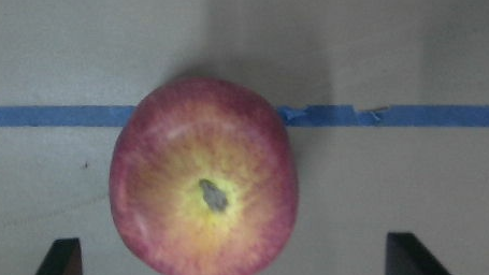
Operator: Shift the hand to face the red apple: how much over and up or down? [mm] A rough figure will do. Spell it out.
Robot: Eight millimetres left, fourteen millimetres up
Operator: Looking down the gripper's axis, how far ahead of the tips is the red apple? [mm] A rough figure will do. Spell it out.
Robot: Twelve millimetres
